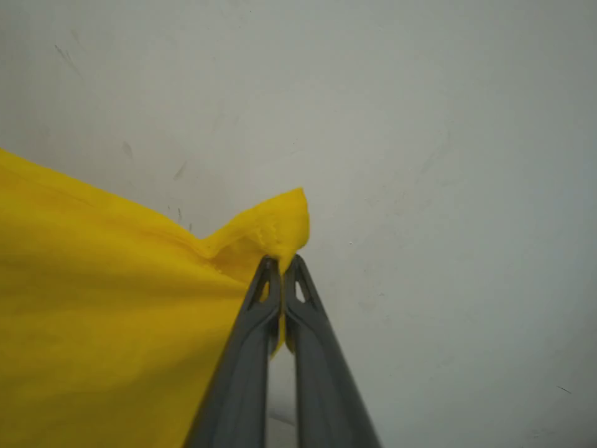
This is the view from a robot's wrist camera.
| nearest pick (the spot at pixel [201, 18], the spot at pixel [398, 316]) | the spot at pixel [201, 18] |
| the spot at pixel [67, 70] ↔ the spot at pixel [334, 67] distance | 27 centimeters |
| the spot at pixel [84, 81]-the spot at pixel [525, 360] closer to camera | the spot at pixel [84, 81] |
